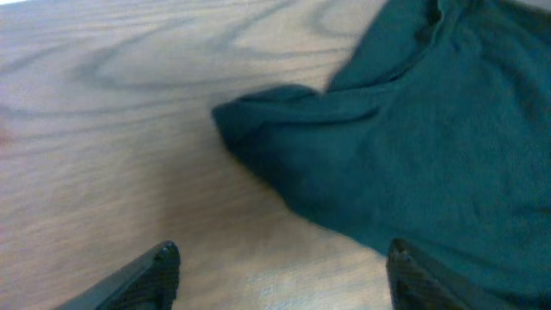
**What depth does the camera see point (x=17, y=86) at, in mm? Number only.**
213

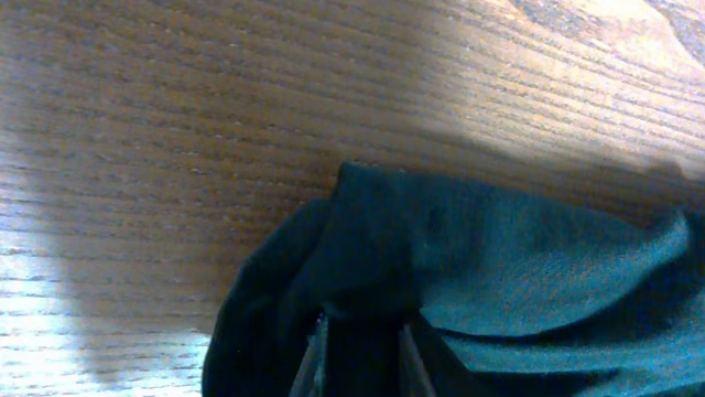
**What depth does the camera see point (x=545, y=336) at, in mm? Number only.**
116

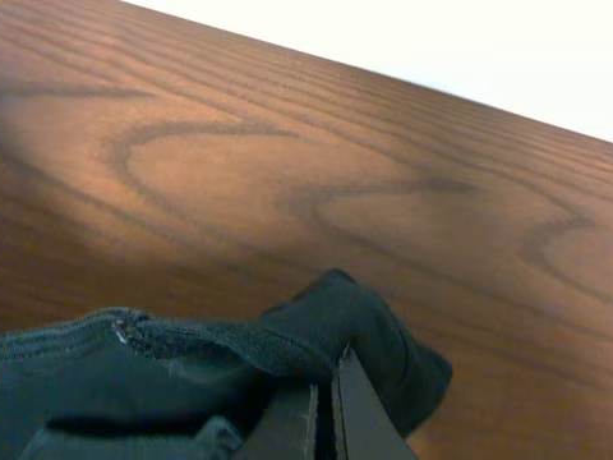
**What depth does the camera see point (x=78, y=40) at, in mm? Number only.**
261

